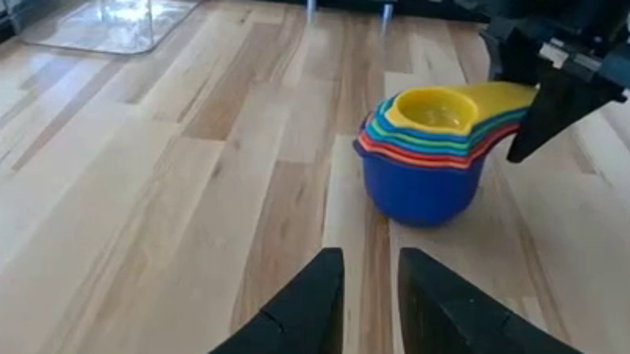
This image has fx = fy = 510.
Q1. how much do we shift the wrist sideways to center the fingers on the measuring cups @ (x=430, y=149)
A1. The arm's lateral step to align the jaws with the measuring cups @ (x=430, y=149) is 4.9 cm right.

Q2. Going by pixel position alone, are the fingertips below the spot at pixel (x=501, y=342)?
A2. No.

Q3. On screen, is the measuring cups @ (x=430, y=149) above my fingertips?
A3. Yes.

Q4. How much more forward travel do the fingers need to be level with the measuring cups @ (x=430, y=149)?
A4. Looking down the gripper's axis, the fingertips are behind the measuring cups @ (x=430, y=149) by 20.2 cm.

